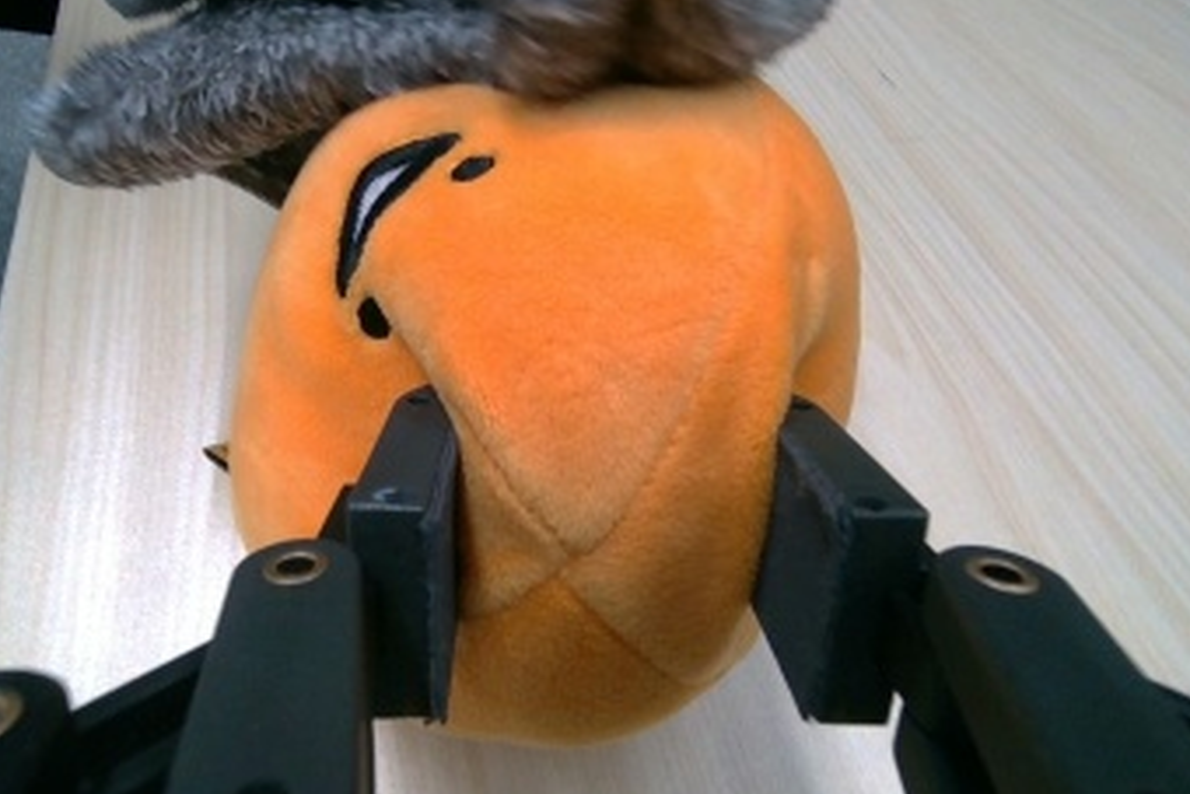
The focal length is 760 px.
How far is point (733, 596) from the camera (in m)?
0.088
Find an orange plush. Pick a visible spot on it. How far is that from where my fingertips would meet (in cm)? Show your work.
Where the fingertips would meet: pixel (584, 429), depth ≈ 11.2 cm
Orange plush: pixel (572, 260), depth ≈ 8.4 cm
Forward = object depth − fingertip depth = 8.4 − 11.2 = -2.8 cm
Right of the fingertips ≈ -0.4 cm
Down from the fingertips ≈ -2.0 cm
Distance = √(forward² + right² + down²) = √((-2.8)² + (-0.4)² + (-2.0)²) = 3.5 cm
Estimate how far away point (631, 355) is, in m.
0.081
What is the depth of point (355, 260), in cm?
9.3
